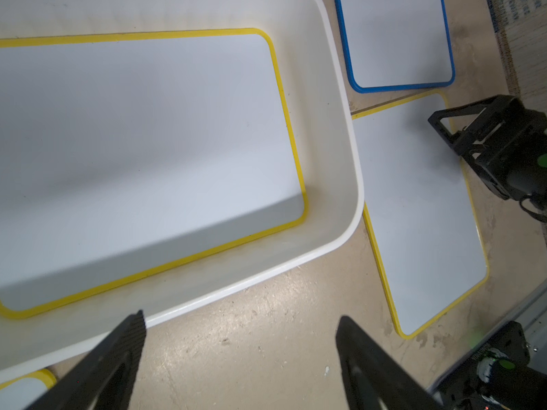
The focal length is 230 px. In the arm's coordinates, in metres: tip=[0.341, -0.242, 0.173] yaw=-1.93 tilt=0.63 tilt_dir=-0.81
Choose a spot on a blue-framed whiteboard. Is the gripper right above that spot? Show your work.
Blue-framed whiteboard: at (395, 31)
Where the gripper would land: (199, 265)
Gap right in the picture ≈ 0.275 m
Gap up in the picture ≈ 0.292 m
Picture right, in the arm's axes = (cos(yaw), sin(yaw)) = (cos(-1.93), sin(-1.93)) = (-0.352, -0.936)
Picture up, in the arm's axes = (-sin(yaw), cos(yaw)) = (0.936, -0.352)
Move = gap right × picture right + gap up × picture up = 0.275 × (-0.352, -0.936) + 0.292 × (0.936, -0.352) = (0.177, -0.360) m
New position = tip + move = (0.341, -0.242) + (0.177, -0.360) = (0.518, -0.602) m
Distance to move = √(0.177² + (-0.360)²) = 0.401 m
Lined up (within 0.02 m)? 0.401 ≥ 0.02, so no
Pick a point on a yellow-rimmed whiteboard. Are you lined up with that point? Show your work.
Yellow-rimmed whiteboard: at (420, 217)
Where the gripper would land: (199, 265)
Gap right in the picture ≈ 0.321 m
Gap up in the picture ≈ 0.044 m
Picture right, in the arm's axes = (cos(yaw), sin(yaw)) = (cos(-1.93), sin(-1.93)) = (-0.352, -0.936)
Picture up, in the arm's axes = (-sin(yaw), cos(yaw)) = (0.936, -0.352)
Move = gap right × picture right + gap up × picture up = 0.321 × (-0.352, -0.936) + 0.044 × (0.936, -0.352) = (-0.072, -0.316) m
New position = tip + move = (0.341, -0.242) + (-0.072, -0.316) = (0.269, -0.558) m
Distance to move = √((-0.072)² + (-0.316)²) = 0.324 m
Lined up (within 0.02 m)? 0.324 ≥ 0.02, so no
